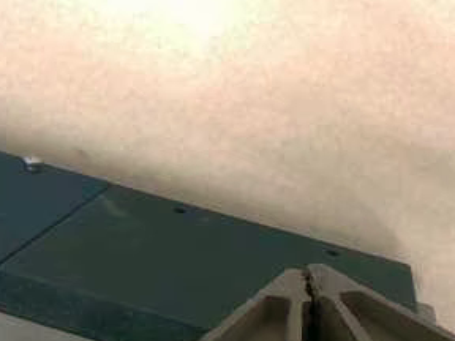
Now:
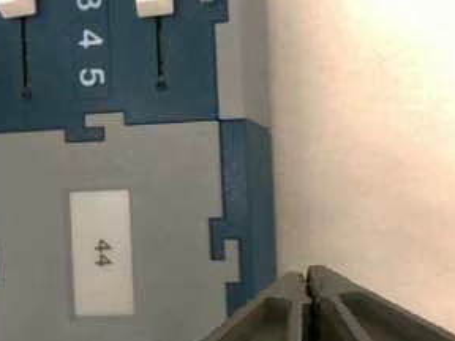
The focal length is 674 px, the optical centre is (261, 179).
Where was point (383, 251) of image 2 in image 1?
out of view
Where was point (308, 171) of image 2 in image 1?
out of view
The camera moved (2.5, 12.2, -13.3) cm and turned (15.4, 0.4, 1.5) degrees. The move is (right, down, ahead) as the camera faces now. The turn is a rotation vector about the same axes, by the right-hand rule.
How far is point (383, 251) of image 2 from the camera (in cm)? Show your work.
Match in image 1: out of view, so can't triangulate
Estimated depth: about 33.5 cm
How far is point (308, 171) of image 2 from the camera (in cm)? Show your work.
Match in image 1: out of view, so can't triangulate
Estimated depth: about 34.0 cm
